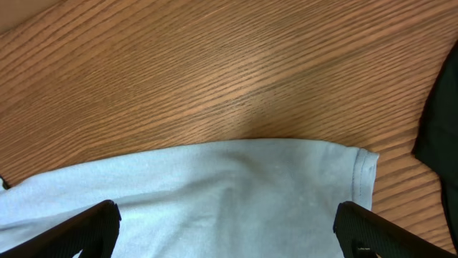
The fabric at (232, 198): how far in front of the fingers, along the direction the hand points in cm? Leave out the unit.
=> 10.6
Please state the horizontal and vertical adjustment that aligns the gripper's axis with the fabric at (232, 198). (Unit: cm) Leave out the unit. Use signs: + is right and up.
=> [0.5, -8.5]
